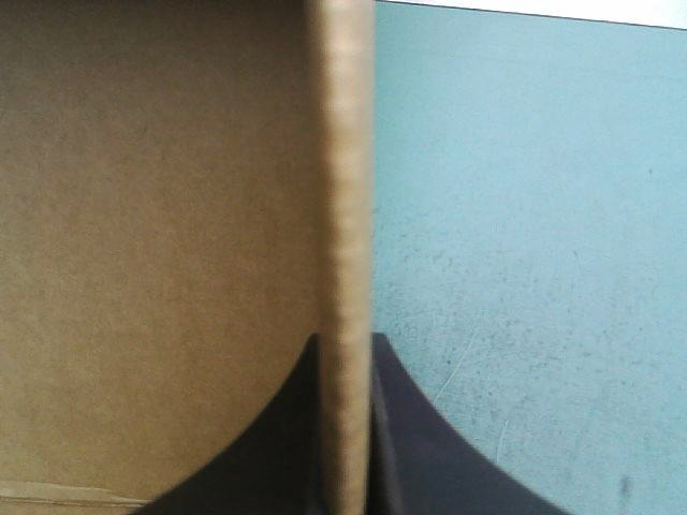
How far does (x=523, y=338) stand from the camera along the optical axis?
1.156 ft

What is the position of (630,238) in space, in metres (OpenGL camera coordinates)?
(0.200, -0.004, -0.371)

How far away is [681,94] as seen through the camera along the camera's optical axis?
413 millimetres

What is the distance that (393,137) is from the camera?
1.405 ft

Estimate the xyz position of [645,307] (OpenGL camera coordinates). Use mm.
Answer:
(199, -49, -351)

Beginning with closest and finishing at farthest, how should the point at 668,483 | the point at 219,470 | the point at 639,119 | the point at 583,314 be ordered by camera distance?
the point at 219,470 < the point at 668,483 < the point at 583,314 < the point at 639,119

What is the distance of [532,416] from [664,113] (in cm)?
25.3

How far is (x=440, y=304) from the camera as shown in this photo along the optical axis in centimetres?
36.9

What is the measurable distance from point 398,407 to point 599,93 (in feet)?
1.346

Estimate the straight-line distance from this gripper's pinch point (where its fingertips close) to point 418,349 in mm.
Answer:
246

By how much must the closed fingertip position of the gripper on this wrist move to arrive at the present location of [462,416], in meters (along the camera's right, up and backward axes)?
(0.075, -0.085, -0.216)

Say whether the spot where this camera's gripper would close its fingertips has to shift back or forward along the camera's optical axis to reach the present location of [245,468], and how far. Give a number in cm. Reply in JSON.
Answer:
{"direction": "back", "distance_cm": 5.3}

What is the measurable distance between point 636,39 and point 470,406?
328 millimetres

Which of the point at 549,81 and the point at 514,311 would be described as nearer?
the point at 514,311

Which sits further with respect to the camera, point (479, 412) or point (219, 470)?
point (479, 412)

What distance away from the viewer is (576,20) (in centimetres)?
45.3

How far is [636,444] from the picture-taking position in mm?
319

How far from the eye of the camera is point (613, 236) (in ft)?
1.223

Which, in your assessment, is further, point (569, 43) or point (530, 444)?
point (569, 43)

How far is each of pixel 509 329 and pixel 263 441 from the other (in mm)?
307

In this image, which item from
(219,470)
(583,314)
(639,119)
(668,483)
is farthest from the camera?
(639,119)

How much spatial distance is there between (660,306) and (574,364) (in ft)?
0.229

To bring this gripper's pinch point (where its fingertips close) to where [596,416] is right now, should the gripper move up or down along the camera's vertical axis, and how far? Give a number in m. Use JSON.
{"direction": "down", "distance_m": 0.081}

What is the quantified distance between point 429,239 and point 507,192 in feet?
0.225

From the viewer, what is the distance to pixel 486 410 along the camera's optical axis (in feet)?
1.107

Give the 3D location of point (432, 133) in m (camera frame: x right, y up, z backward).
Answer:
(0.072, 0.079, -0.426)

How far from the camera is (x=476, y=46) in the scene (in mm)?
455
